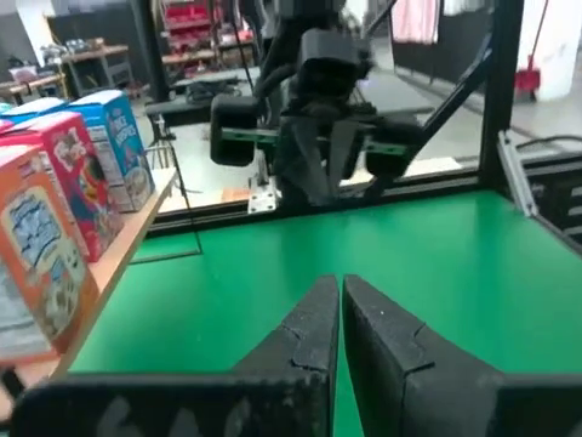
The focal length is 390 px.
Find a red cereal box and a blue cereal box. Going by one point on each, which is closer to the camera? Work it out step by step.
Red cereal box: at (56, 132), depth ~ 32.3 cm
Blue cereal box: at (104, 107), depth ~ 39.6 cm
Compare the depths: 32.3 < 39.6
Answer: red cereal box
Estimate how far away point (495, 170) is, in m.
0.69
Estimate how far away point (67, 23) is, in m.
4.68
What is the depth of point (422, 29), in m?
5.05
